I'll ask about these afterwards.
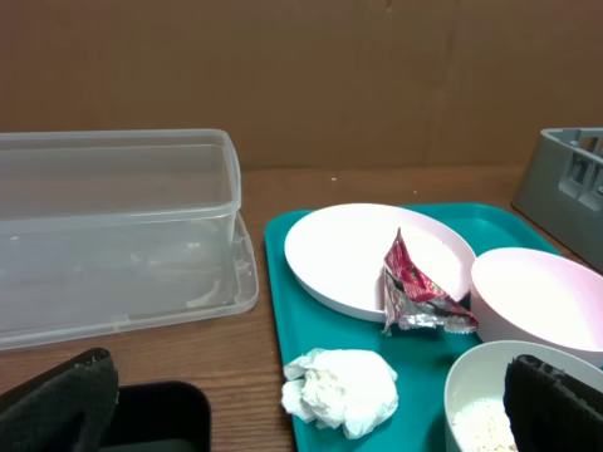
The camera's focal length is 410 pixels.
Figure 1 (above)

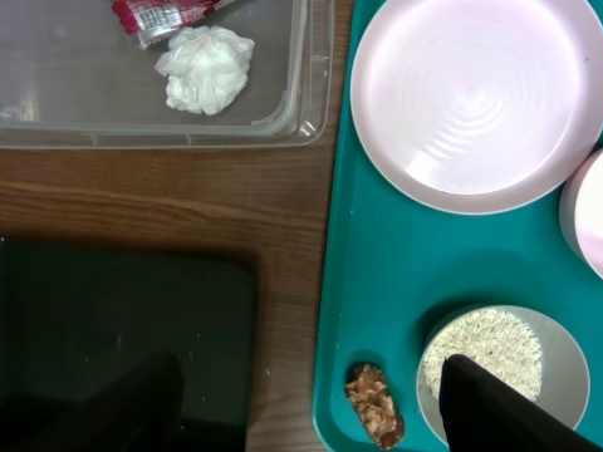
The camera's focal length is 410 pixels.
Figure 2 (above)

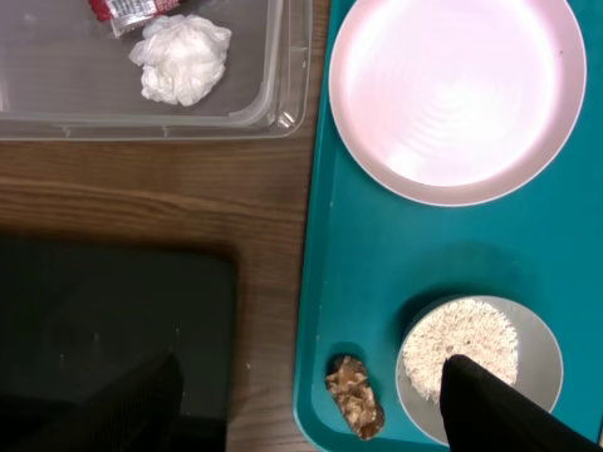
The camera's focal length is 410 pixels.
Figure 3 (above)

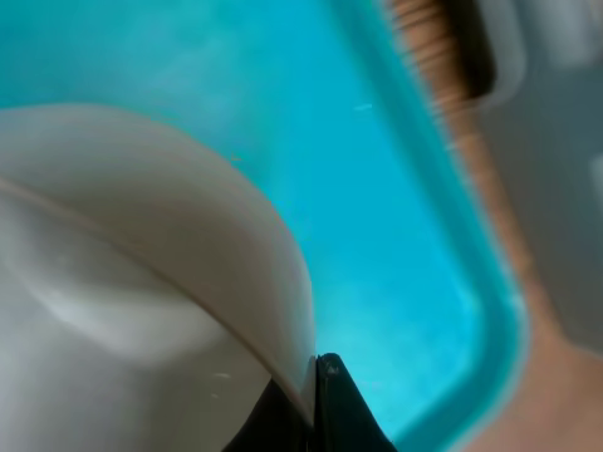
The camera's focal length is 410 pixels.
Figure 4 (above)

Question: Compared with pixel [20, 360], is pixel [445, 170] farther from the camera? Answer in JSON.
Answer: {"value": true}

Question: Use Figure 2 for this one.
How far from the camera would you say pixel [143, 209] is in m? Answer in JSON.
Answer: {"value_m": 0.361}

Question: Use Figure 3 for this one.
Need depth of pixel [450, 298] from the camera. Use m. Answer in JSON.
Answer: {"value_m": 0.317}

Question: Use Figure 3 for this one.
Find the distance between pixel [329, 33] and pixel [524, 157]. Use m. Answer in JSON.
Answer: {"value_m": 0.180}

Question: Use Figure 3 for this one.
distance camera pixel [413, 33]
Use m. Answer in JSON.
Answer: {"value_m": 0.313}

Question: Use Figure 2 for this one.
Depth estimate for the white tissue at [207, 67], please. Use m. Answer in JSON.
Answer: {"value_m": 0.303}

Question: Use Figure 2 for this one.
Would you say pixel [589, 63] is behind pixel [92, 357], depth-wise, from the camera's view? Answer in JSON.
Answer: {"value": false}

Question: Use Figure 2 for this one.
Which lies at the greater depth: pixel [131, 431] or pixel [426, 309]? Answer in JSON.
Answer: {"value": "pixel [426, 309]"}

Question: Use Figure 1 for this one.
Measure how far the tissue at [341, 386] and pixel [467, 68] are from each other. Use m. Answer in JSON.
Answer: {"value_m": 0.520}

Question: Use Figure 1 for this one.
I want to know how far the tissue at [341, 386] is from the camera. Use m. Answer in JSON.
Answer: {"value_m": 0.247}

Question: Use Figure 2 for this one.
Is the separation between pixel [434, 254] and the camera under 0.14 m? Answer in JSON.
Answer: {"value": false}

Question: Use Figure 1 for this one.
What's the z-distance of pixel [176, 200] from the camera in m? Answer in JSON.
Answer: {"value_m": 0.449}

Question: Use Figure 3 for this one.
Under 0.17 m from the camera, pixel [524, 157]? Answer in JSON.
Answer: {"value": false}

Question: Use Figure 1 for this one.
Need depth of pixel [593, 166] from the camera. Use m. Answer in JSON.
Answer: {"value_m": 0.438}

